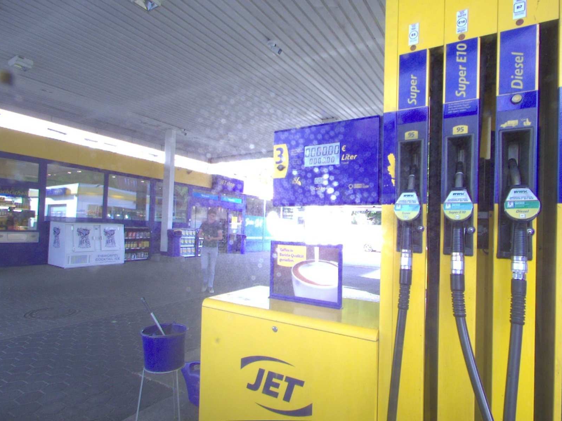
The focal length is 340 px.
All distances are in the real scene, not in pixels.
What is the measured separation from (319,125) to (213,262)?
666cm

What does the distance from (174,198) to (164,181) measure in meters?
1.14

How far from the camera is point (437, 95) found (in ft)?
3.85

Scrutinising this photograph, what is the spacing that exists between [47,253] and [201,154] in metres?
8.45

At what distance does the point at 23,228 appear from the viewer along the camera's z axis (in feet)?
29.8

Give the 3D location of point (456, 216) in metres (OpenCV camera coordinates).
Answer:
(0.59, 0.02, 1.18)

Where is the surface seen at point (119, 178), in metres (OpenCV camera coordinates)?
(-6.17, -1.17, 12.93)

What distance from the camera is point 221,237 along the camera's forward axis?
7.86 meters

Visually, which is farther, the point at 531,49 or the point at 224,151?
the point at 224,151

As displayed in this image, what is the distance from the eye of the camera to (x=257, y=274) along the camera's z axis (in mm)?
10728

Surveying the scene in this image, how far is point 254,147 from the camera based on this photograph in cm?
1495

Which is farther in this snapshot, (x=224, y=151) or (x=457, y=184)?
(x=224, y=151)

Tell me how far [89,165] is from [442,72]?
1143cm

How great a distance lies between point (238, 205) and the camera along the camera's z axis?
1709 centimetres

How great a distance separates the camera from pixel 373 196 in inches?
49.3

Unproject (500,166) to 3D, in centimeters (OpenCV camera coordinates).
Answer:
(68, -13, 110)

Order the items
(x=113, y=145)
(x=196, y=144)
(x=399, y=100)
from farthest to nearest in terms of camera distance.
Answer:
1. (x=113, y=145)
2. (x=196, y=144)
3. (x=399, y=100)

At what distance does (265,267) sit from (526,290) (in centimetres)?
761

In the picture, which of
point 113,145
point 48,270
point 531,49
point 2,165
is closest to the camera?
point 531,49

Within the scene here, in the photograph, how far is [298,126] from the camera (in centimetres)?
143

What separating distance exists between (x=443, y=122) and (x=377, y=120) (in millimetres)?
208

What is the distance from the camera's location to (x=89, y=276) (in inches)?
328

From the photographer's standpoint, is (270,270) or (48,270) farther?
(270,270)
